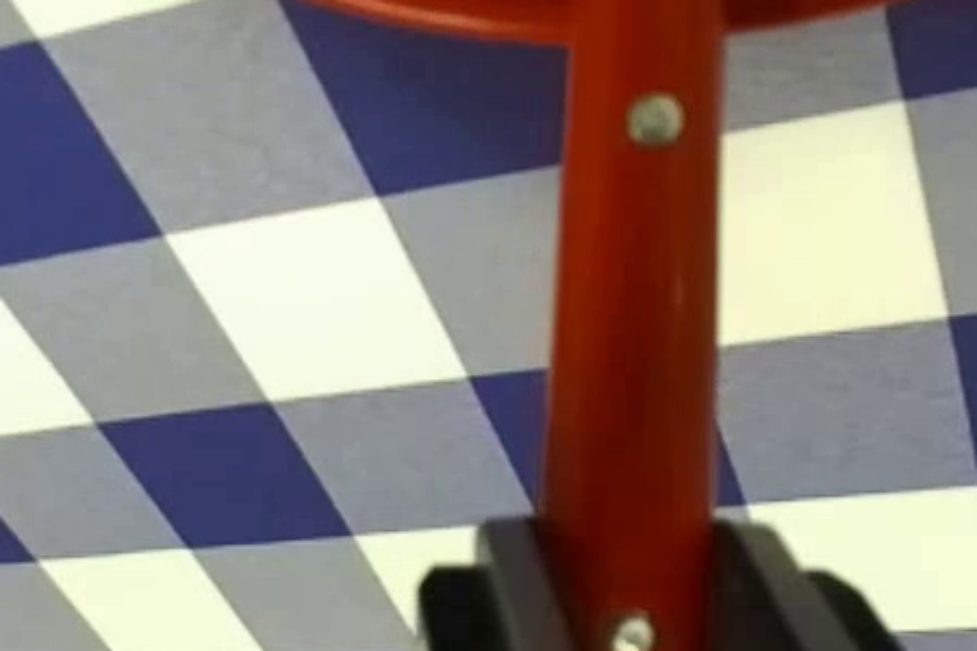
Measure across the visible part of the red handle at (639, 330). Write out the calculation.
Physical size ≈ 1.5 cm
Edges: (555, 326), (713, 334)
Size in pixels = sqrt((713 - 555)^2 + (334 - 326)^2) = 158 px
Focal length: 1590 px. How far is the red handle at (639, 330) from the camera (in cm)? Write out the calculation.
Distance from the camera = focal length * physical size / size in pixels = 1590 * 1.5 / 158 = 15.1 cm
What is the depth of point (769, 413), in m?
0.283
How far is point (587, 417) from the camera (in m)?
0.157
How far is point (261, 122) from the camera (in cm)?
25.8
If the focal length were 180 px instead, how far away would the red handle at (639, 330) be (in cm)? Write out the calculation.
Distance from the camera = focal length * physical size / size in pixels = 180 * 1.5 / 158 = 1.7 cm
